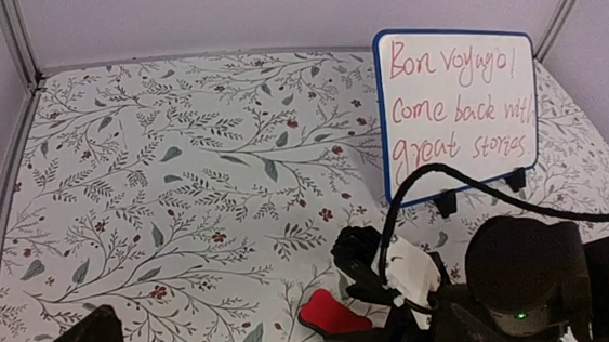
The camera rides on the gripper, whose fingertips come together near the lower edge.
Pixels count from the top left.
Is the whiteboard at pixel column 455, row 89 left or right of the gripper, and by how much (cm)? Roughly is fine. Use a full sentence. Relative to the jaws, the side-to-side position of the whiteboard at pixel column 455, row 89 is 22 cm right.
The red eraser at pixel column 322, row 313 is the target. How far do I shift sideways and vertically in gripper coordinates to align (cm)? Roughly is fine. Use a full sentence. In the gripper's frame, pointing the fingers straight at the red eraser at pixel column 322, row 313 calls for a shift of 4 cm right and 20 cm down.
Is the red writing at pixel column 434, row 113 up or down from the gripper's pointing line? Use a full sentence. For pointing at the red writing at pixel column 434, row 113, the required vertical shift in the end effector's frame is down.
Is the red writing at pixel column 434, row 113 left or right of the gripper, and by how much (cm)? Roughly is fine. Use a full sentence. Relative to the jaws, the side-to-side position of the red writing at pixel column 434, row 113 is 19 cm right.
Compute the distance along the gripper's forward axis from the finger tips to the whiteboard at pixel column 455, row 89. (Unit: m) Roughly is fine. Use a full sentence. The fingertips would draw level with the whiteboard at pixel column 455, row 89 after a forward move of 0.36 m.
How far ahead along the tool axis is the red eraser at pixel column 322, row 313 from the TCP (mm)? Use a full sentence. The red eraser at pixel column 322, row 313 lies ahead of the gripper tips, along the gripper axis, by 165 mm.
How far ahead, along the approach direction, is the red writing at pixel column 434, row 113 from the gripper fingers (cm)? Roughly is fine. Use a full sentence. The approach-axis offset between the TCP and the red writing at pixel column 434, row 113 is 34 cm.
